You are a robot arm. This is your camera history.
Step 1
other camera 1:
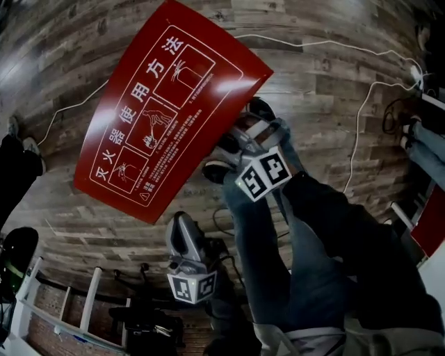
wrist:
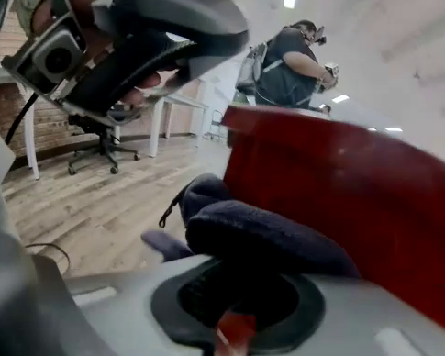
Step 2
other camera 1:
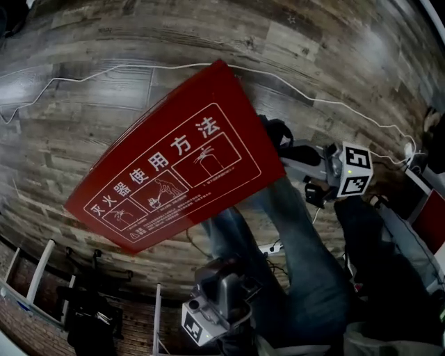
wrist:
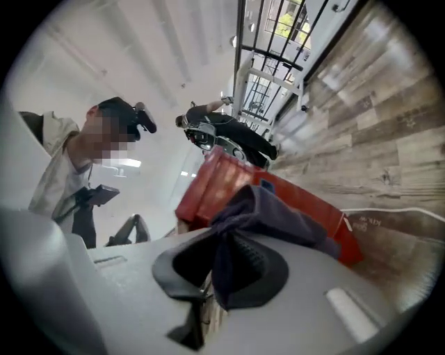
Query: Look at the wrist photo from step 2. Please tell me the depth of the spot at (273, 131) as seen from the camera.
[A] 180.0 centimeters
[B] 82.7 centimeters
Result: [A]
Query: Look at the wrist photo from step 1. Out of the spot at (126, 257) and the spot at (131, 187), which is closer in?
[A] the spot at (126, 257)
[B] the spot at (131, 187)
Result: [A]
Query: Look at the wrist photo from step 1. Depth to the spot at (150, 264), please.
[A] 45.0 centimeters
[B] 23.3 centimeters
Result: [A]
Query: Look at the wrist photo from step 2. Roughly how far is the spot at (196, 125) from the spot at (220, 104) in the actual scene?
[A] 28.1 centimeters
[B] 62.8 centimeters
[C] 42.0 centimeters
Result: [C]
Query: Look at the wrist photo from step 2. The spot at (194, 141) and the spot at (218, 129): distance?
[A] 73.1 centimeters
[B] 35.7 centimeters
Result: [B]
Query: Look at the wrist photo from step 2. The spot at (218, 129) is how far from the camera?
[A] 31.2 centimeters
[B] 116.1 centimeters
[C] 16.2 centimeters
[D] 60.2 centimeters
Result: [B]
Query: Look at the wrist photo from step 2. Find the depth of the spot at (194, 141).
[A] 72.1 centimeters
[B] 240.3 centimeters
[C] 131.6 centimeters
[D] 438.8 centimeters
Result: [C]
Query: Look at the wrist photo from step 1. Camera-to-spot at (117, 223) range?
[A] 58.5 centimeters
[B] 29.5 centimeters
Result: [A]
